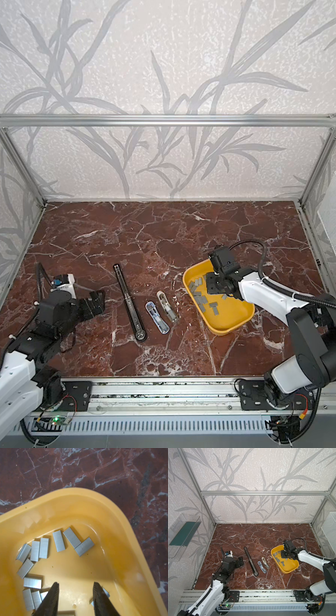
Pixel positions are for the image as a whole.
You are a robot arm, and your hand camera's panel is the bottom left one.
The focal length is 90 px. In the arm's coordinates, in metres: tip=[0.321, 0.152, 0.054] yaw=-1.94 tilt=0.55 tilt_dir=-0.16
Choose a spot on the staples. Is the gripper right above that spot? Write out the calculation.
Staples: at (59, 540)
Going straight down, the gripper lands at: (77, 572)
Gap right in the picture ≈ -0.025 m
Gap up in the picture ≈ 0.043 m
Picture right, in the arm's axes = (cos(yaw), sin(yaw)) = (cos(-1.94), sin(-1.94)) = (-0.361, -0.933)
Picture up, in the arm's axes = (-sin(yaw), cos(yaw)) = (0.933, -0.361)
Move = gap right × picture right + gap up × picture up = -0.025 × (-0.361, -0.933) + 0.043 × (0.933, -0.361) = (0.049, 0.008) m
Goal = tip + move = (0.321, 0.152) + (0.049, 0.008) = (0.370, 0.160) m
Length of the move = √(0.049² + 0.008²) = 0.050 m
Lined up (within 0.02 m)? 0.050 ≥ 0.02, so no
